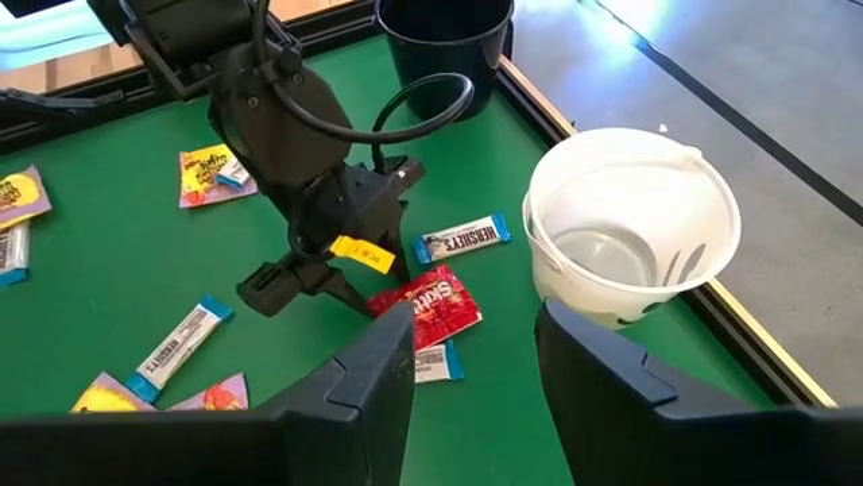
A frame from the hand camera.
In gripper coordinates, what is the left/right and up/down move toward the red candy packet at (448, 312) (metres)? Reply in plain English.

In the gripper's frame, pointing the fingers straight at the red candy packet at (448, 312) calls for a shift of 0.002 metres to the left and 0.138 metres down.

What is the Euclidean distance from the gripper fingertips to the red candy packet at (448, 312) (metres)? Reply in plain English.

Measured from the fingertips, the red candy packet at (448, 312) is 0.283 metres away.

